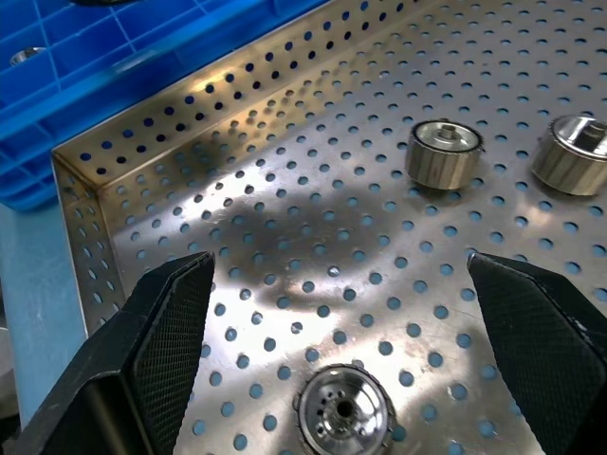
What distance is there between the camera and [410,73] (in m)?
0.242

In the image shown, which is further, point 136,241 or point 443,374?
point 136,241

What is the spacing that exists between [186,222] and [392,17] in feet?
0.667

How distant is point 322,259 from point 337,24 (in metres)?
0.164

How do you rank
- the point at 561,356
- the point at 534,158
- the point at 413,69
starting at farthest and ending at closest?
the point at 413,69, the point at 534,158, the point at 561,356

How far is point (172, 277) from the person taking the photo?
0.260 ft

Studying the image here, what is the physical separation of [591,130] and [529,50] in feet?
0.302

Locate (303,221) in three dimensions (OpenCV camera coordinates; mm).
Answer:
(2, -6, 200)

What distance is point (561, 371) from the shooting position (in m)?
0.066

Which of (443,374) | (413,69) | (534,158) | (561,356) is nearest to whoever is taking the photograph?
(561,356)

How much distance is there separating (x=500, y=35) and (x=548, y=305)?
0.783 feet

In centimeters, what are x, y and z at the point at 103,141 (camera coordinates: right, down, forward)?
(-11.9, -5.6, 22.7)

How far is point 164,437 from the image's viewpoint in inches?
2.60

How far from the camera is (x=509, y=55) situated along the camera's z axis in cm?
23.2

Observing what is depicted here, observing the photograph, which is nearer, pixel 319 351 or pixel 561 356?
pixel 561 356

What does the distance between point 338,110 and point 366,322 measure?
0.138m

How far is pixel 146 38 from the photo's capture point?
0.943ft

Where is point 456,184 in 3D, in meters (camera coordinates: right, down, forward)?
(0.075, -0.023, 0.180)

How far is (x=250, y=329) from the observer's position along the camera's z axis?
0.575 ft

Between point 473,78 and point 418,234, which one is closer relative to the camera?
point 418,234

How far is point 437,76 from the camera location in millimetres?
235

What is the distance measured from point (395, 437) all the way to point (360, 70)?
21.7 centimetres

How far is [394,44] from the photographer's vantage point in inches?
10.20
